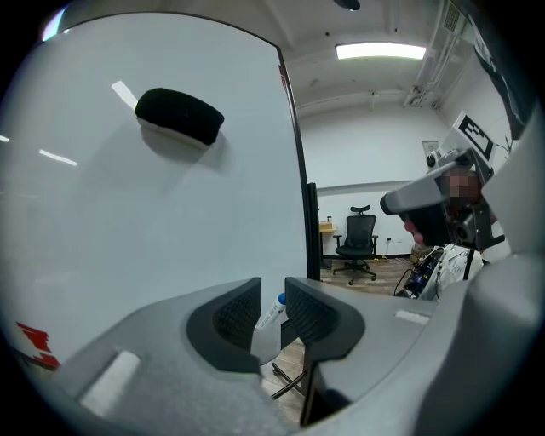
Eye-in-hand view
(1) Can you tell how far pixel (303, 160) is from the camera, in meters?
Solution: approx. 0.292 m
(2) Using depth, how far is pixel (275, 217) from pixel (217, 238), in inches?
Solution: approx. 4.4 in
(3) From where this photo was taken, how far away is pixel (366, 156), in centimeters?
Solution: approx. 197.1 cm
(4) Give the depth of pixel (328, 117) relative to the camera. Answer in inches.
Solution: approx. 86.2 in
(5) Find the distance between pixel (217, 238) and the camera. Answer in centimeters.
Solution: approx. 17.7 cm
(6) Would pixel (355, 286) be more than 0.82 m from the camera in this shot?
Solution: yes
